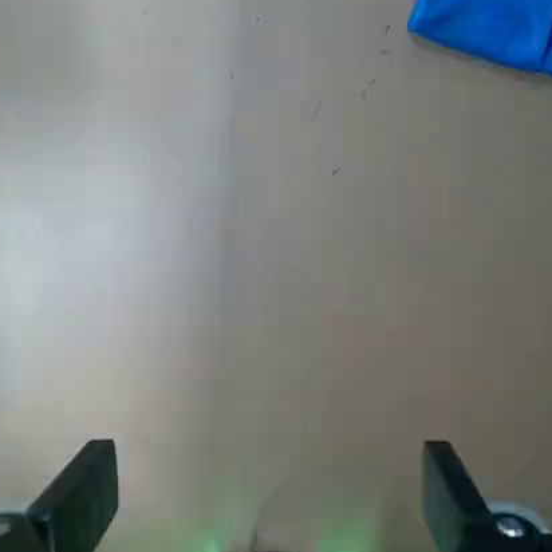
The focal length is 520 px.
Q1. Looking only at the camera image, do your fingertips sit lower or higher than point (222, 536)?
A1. Higher.

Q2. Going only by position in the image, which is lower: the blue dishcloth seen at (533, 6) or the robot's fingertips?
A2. The robot's fingertips.

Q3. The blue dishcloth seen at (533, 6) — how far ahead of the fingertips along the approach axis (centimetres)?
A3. Approx. 31.6 centimetres.

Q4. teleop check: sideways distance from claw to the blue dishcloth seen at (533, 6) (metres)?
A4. Right: 0.206 metres.

